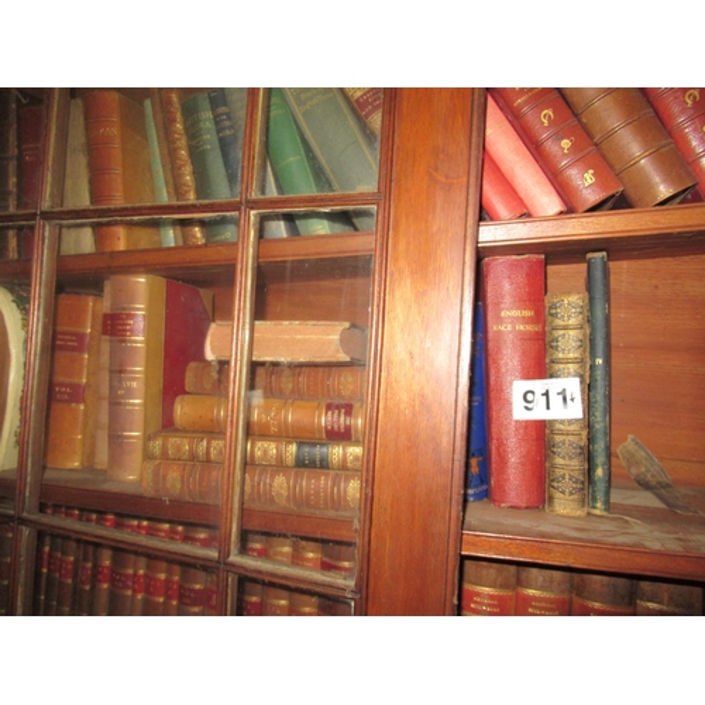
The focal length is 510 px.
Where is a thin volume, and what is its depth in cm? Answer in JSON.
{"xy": [598, 382], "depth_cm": 50.0}
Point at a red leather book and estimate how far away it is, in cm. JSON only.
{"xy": [508, 368], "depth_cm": 50.4}
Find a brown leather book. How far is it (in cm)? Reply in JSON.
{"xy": [566, 430], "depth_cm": 49.9}
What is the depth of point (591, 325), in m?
0.505
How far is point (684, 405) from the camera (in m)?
0.584
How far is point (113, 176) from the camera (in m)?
0.571
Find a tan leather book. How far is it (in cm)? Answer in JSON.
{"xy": [74, 381], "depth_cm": 58.7}
